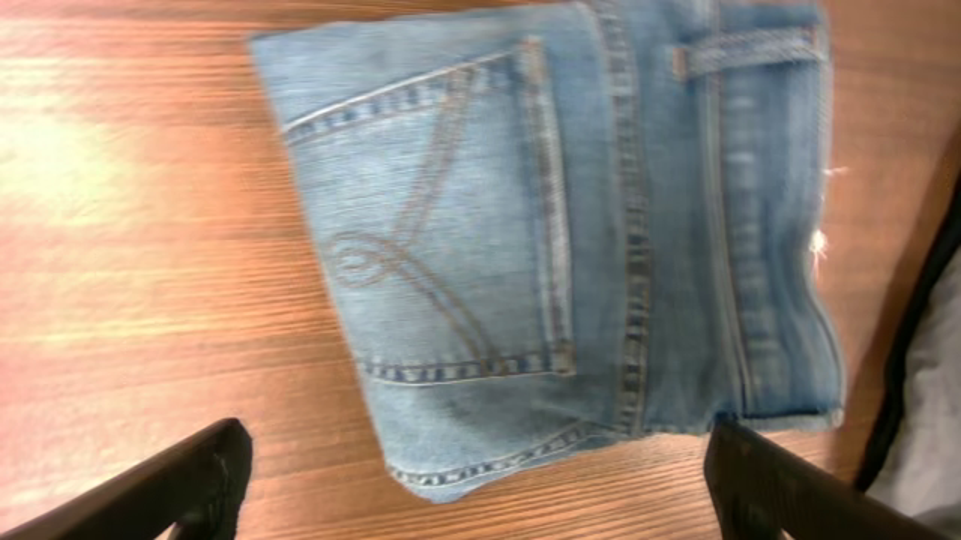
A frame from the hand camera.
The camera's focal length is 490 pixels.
Lateral offset direction of the denim near (559, 155) relative to the TCP: left or right? Answer: right
Is the gripper going to be short of the denim near (559, 155) even after moving 0.08 m in the direction it points? Return a boolean. Answer: true
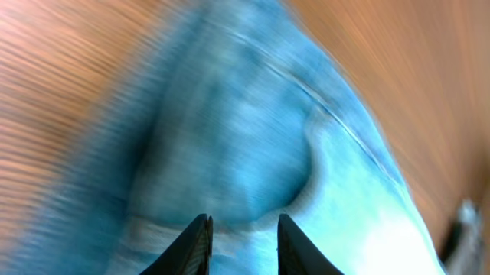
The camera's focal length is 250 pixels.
Is the gripper going to be short of the denim near (232, 136) even after moving 0.07 m in the direction it points? Return a boolean. Answer: false
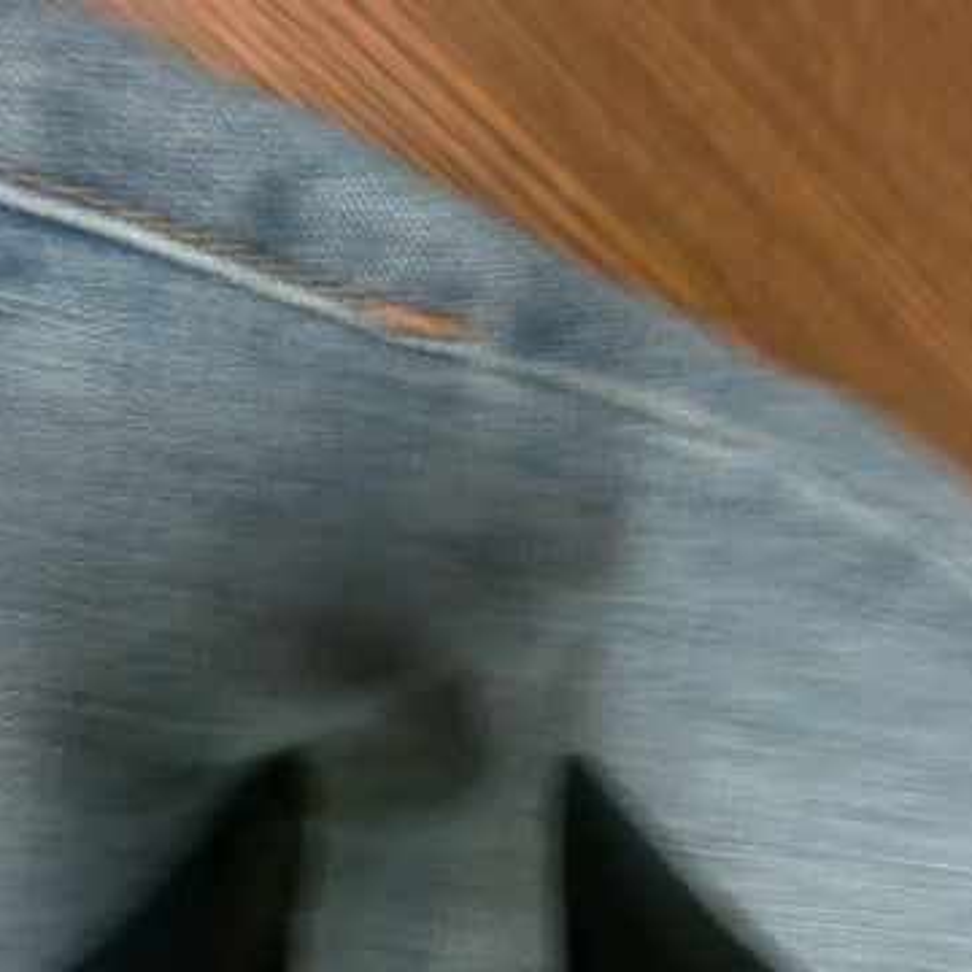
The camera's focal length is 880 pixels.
Is the gripper going to be short of the denim near (133, 463) even after moving 0.03 m in the direction it points? Return a boolean. Answer: false
